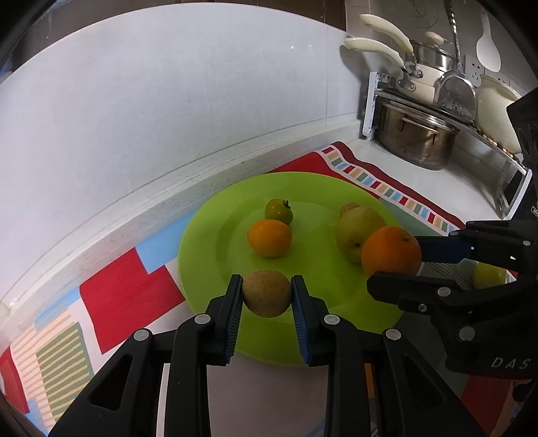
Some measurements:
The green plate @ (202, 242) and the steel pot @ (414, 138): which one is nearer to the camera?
The green plate.
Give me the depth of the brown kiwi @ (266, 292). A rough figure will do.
Around 10 cm.
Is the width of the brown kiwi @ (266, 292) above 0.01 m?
Yes.
